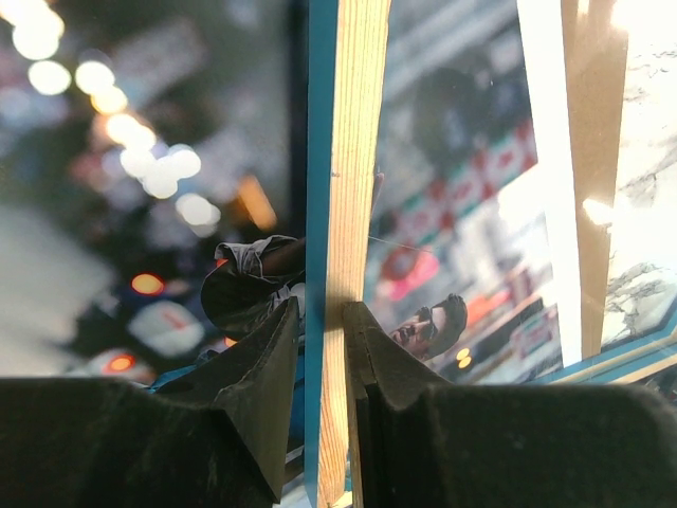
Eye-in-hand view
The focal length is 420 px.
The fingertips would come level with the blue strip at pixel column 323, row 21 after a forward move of 0.042 meters.
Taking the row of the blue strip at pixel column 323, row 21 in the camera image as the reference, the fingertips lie below it.
